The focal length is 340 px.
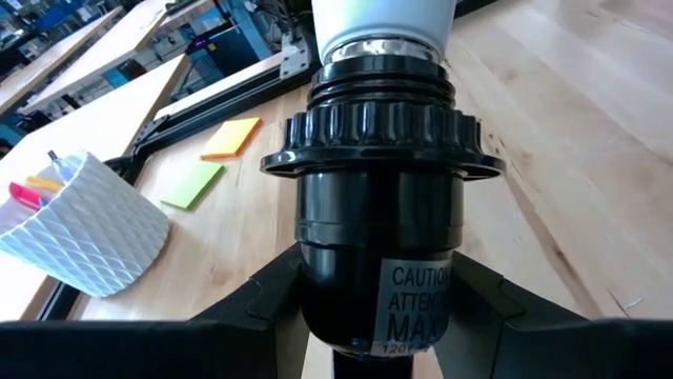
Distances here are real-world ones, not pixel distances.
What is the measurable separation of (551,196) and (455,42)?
0.898 feet

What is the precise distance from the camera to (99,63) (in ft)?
6.240

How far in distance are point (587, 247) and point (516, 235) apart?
0.041 meters

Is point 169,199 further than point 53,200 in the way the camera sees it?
Yes

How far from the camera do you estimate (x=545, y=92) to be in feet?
1.051

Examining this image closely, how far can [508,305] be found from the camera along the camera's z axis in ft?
0.205

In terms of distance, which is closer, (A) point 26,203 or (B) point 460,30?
(A) point 26,203

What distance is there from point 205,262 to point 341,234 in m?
0.326

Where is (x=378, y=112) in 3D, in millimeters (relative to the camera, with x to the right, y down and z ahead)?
(8, -16, 68)

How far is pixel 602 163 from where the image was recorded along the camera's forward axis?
9.86 inches

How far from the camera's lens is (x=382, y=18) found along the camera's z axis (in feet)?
0.250

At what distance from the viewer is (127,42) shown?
6.330ft

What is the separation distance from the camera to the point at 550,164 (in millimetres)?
267

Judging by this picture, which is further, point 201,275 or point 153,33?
point 153,33

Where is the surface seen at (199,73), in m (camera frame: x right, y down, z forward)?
(-0.983, -0.837, 2.386)

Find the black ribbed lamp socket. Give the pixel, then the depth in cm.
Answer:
(374, 200), 6.9 cm

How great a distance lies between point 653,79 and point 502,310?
33.9 cm

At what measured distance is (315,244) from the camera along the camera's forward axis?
7.5cm
